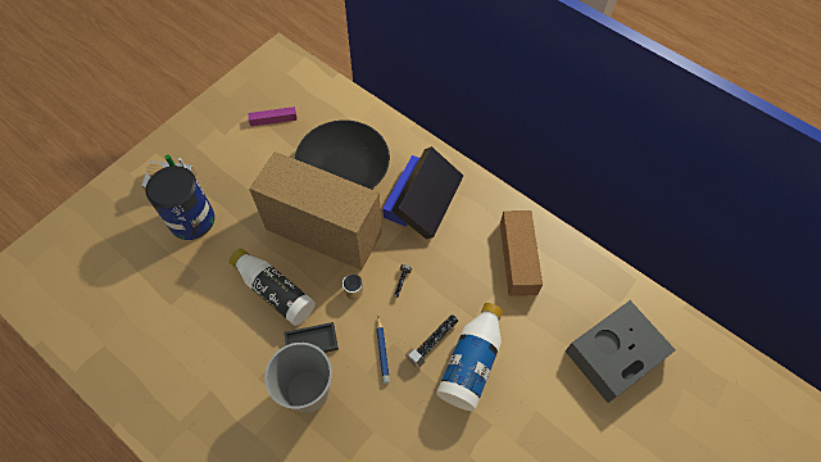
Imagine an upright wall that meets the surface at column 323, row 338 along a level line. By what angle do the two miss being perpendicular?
0 degrees
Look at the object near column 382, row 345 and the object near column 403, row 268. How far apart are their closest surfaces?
0.038 m
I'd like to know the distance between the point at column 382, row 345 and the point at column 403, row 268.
0.125 m
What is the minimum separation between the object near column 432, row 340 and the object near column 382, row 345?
0.027 m
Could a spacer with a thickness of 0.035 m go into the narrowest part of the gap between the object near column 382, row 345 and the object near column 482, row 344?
yep
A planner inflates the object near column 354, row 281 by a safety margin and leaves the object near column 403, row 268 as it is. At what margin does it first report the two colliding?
0.048 m
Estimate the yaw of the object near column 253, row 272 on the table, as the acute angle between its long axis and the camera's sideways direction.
40 degrees
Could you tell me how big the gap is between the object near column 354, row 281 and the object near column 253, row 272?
0.046 m
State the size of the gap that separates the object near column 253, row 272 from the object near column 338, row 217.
0.053 m
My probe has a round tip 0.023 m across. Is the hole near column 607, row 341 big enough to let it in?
yep
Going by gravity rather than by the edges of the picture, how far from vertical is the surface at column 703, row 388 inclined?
90 degrees
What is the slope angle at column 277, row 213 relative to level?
90 degrees
